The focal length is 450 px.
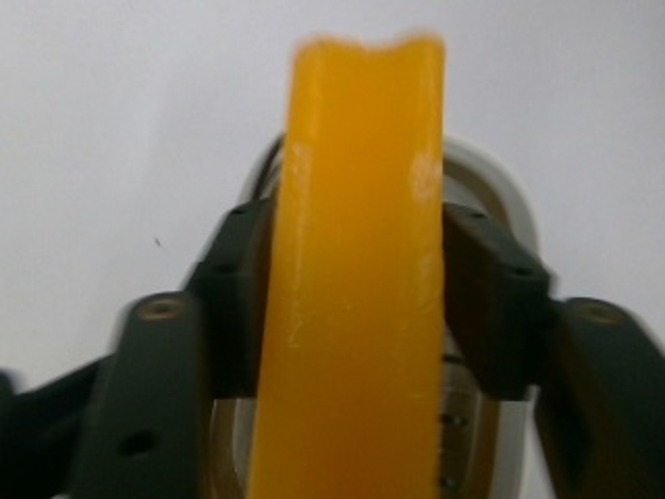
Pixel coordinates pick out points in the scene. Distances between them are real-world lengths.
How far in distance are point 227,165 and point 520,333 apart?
0.135m

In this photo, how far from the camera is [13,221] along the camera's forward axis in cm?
17.1

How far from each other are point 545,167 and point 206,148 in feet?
0.449

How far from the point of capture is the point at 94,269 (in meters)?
0.168

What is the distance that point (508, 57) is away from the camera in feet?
0.631

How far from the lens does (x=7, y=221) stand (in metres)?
0.171

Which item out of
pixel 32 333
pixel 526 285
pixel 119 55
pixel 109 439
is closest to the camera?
pixel 109 439

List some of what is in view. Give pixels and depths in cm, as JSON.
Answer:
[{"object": "round white-rimmed bowl", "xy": [510, 198], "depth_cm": 18.0}]

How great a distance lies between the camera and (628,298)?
0.174m

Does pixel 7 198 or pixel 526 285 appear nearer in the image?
pixel 526 285

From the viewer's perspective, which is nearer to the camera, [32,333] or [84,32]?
[32,333]

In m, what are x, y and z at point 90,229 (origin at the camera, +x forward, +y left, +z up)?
(0.171, 0.093, 0.008)

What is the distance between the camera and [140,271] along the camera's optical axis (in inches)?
6.65

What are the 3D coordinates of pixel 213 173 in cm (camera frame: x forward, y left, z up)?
(17.9, 4.8, 3.0)

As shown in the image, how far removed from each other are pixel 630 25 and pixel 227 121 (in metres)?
0.180

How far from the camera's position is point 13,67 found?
185mm

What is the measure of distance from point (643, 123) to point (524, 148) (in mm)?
53

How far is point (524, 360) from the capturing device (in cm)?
7.8
